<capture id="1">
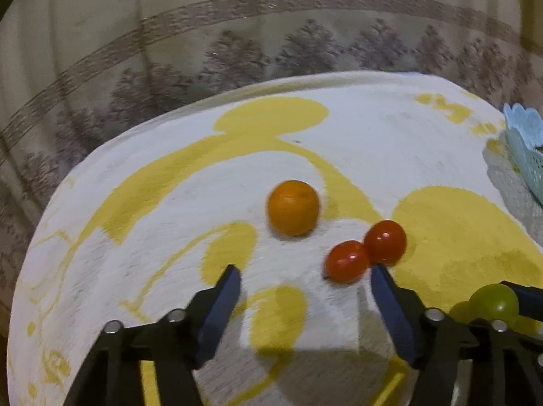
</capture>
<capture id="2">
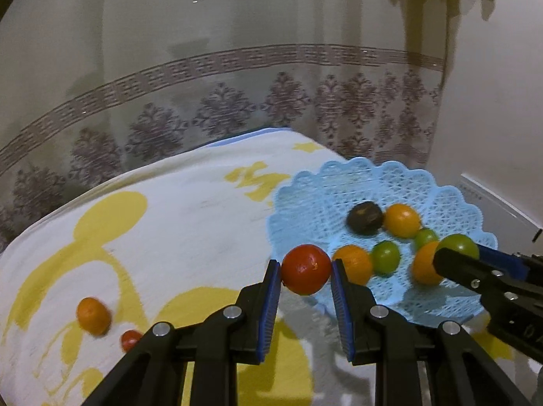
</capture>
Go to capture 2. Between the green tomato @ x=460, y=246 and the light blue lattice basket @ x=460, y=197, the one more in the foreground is the green tomato.
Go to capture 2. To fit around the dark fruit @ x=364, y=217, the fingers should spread 1.6 in.
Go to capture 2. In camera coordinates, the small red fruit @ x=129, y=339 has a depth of 5.4 in.
